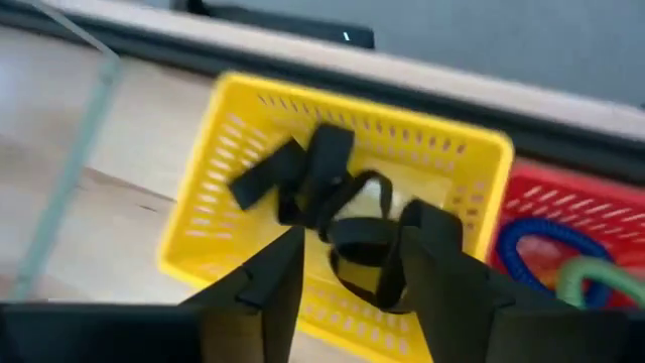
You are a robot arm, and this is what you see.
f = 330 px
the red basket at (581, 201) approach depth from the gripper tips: 0.037 m
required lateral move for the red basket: right
